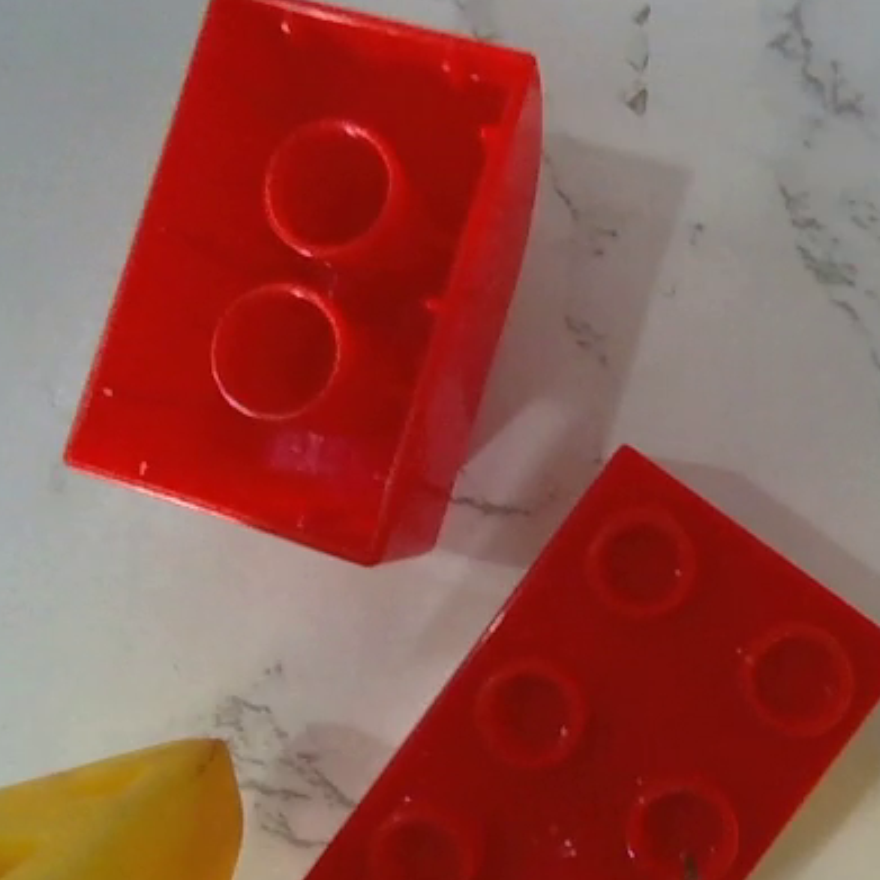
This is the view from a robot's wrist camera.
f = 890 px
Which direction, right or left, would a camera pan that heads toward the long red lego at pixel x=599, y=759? right
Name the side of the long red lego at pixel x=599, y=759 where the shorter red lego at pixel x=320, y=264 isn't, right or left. right
